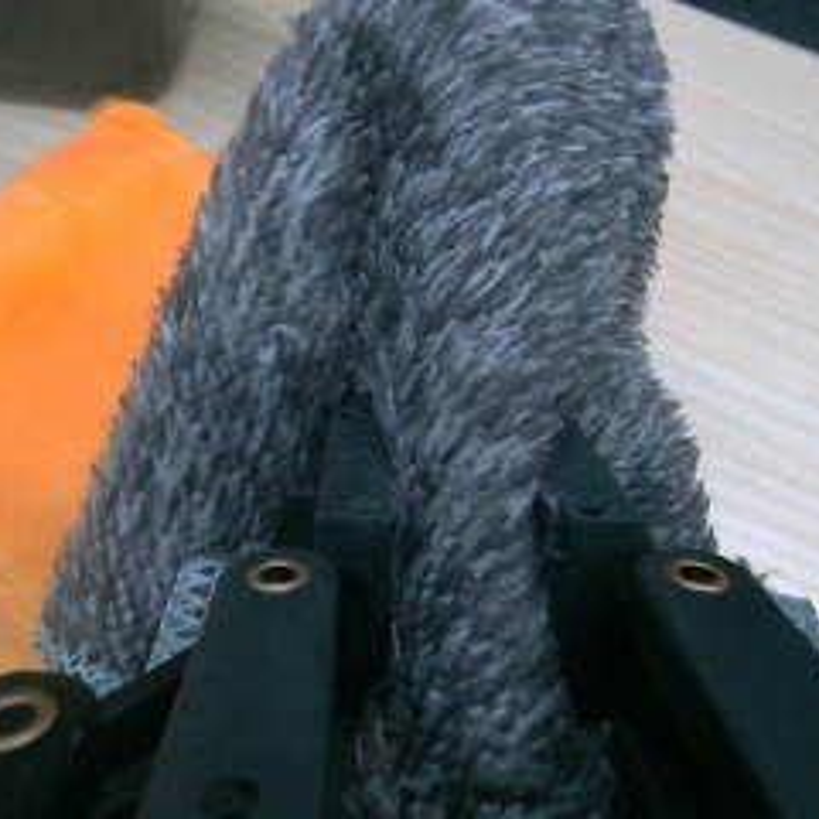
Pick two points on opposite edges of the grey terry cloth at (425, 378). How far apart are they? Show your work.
True size ≈ 7.6 cm
Opposite edges: (175, 279), (705, 490)
Size in the image = √((705 - 175)² + (490 - 279)²) = 570 px
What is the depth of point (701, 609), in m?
0.065
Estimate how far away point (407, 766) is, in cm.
7.5
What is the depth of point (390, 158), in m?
0.093
